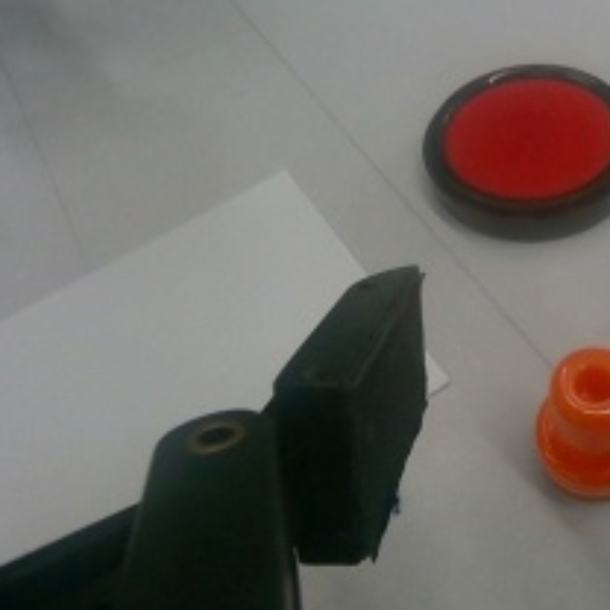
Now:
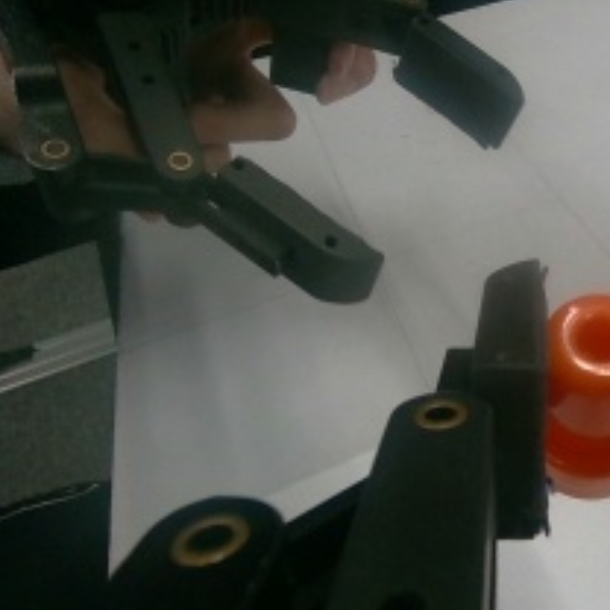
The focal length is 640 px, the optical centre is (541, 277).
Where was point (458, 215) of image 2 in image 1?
[135, 58]
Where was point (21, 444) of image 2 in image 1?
out of view
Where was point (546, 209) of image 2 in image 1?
[236, 39]
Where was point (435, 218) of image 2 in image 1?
[107, 65]
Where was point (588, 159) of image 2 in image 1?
out of view
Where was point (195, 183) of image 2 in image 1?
moved
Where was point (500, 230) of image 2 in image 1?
[181, 68]
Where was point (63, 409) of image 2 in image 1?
out of view
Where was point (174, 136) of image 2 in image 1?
out of view
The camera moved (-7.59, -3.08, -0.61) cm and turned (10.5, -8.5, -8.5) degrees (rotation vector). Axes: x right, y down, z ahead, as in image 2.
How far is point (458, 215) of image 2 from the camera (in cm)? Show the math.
Match in image 1: (135, 58)
Lens distortion: small
With the camera's turn undone = (135, 58) rotated by (-10.5, 8.5, 8.5) degrees = (296, 150)
Disparity in x = 296 - 458 = -162 px
Pixels from centre = 296 - 541 = -245 px
Depth = (focal length × move right - pixels from centre × move ahead) / disparity = (640 × (-7.59) - (-245) × (-0.61)) / (-162) = (-4857.6 - 149.45) / (-162) = -5007.05 / (-162) = 30.9 cm
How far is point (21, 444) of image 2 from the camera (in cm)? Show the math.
Match in image 1: out of view, so can't triangulate
Depth ≈ 101.9 cm
